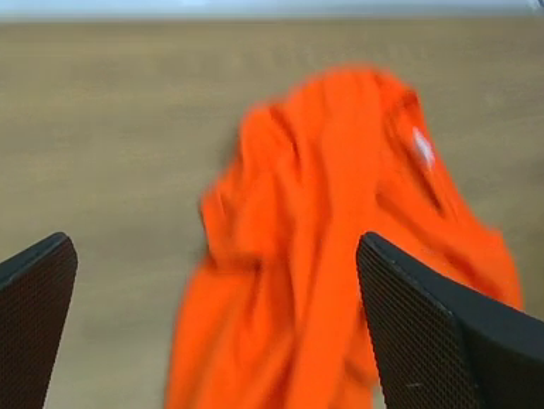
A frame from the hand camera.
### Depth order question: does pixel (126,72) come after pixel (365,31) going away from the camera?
no

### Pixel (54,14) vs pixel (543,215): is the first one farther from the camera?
no

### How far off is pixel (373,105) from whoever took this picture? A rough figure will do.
21 inches

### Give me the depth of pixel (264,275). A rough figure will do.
17 inches

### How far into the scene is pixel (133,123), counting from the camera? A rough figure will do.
19 inches

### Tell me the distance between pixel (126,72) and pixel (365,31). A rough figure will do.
11 inches

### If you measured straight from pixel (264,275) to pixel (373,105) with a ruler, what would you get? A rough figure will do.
8 inches

